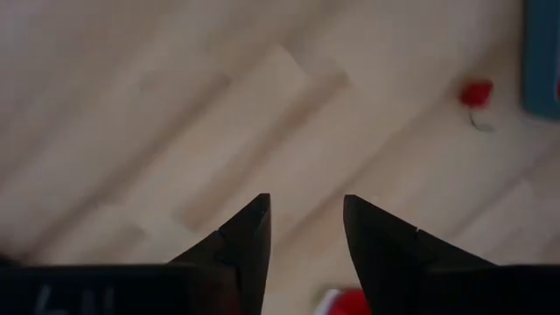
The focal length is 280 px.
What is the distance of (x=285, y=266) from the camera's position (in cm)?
29.6

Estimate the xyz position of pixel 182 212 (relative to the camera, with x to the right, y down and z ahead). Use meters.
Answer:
(-0.094, 0.049, 0.266)

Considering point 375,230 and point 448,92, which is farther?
point 448,92

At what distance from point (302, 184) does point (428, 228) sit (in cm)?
14.9

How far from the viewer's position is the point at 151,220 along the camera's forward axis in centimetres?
26.5

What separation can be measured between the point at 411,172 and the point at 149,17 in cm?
27.5

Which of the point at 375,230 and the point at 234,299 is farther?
the point at 375,230

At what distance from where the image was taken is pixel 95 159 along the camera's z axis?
9.64 inches

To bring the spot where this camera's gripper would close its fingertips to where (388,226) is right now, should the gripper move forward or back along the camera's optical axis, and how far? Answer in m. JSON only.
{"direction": "back", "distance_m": 0.032}

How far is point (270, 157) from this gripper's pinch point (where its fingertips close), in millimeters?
157

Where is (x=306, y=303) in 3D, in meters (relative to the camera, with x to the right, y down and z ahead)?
(0.027, 0.157, 0.310)

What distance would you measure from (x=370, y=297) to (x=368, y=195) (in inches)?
8.33

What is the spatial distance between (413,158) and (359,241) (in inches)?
8.65

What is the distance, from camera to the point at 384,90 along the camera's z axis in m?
0.260

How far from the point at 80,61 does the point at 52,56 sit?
20mm

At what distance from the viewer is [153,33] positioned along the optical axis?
0.742ft

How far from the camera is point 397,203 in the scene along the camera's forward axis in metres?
0.291

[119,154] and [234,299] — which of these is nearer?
[234,299]

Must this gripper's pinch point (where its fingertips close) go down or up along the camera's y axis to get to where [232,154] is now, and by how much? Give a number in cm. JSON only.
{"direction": "up", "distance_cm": 2.5}

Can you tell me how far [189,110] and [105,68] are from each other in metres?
0.073

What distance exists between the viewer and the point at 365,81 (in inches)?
10.10

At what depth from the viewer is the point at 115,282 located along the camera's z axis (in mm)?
35

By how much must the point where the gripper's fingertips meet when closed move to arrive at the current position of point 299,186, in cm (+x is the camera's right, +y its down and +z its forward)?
(0.7, 0.6, 16.5)

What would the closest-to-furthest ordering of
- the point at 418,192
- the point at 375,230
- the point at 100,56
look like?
the point at 375,230
the point at 100,56
the point at 418,192

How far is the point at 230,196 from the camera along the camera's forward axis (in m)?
0.269

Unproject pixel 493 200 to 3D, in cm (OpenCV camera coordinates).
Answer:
(23.0, 4.4, 30.4)

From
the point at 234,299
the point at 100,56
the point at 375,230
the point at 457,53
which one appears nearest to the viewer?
the point at 234,299
